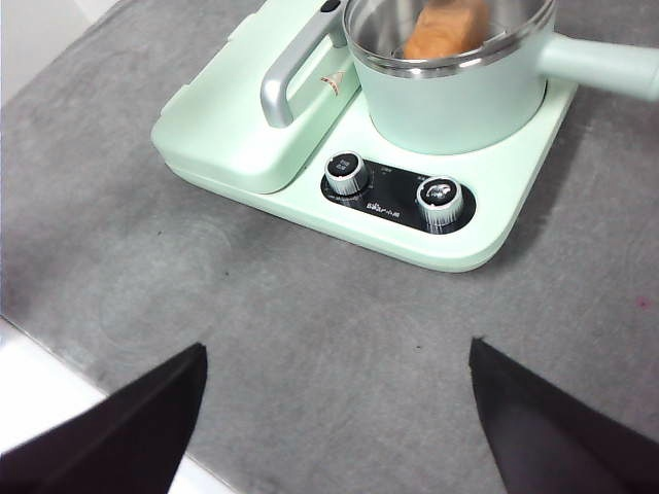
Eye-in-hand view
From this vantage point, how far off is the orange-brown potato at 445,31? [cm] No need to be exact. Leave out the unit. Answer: 34
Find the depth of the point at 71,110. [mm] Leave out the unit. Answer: 685
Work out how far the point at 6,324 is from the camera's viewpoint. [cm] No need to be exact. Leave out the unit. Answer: 49
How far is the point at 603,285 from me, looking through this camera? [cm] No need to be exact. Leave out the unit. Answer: 35
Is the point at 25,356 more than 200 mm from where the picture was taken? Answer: yes
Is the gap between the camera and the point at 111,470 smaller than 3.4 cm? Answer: no
